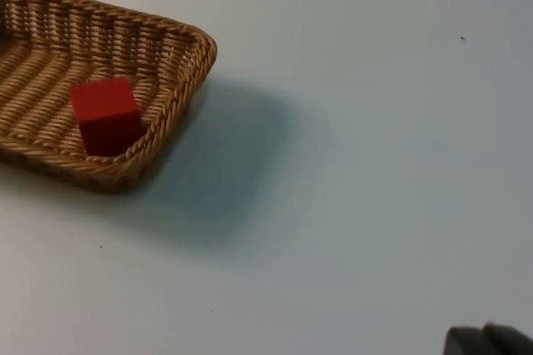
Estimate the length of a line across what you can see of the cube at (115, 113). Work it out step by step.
Real size ~ 5.0 cm
Edge pixels: (79, 125), (138, 107)
Apparent size = sqrt((138 - 79)**2 + (125 - 107)**2) = 62 px
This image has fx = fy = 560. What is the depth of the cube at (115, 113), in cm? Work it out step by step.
Distance from the camera = focal length * real size / apparent size = 560 * 5.0 / 62 = 45.2 cm
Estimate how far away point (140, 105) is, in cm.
53.5
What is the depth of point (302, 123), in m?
0.54
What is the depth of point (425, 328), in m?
0.41
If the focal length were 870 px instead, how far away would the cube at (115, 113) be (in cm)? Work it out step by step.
Distance from the camera = focal length * real size / apparent size = 870 * 5.0 / 62 = 70.2 cm
